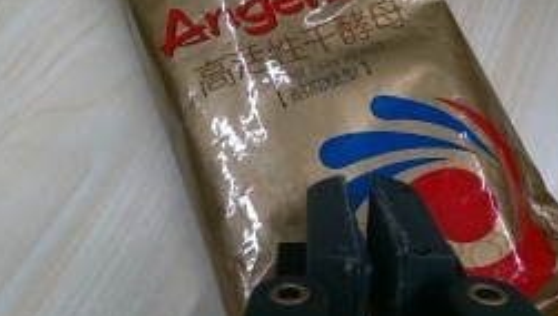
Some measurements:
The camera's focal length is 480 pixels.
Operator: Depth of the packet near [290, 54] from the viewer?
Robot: approx. 0.126m
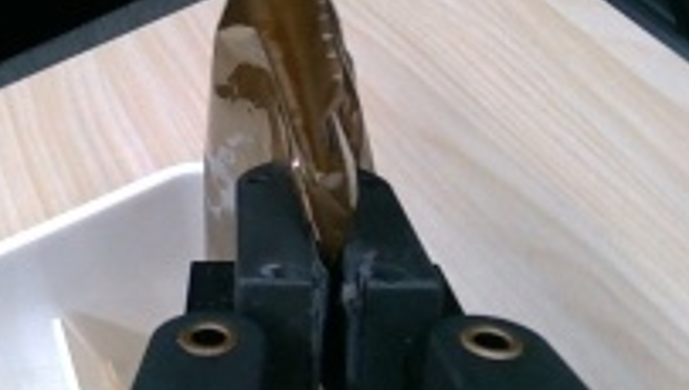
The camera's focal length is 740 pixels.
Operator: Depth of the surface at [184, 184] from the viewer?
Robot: approx. 0.200m
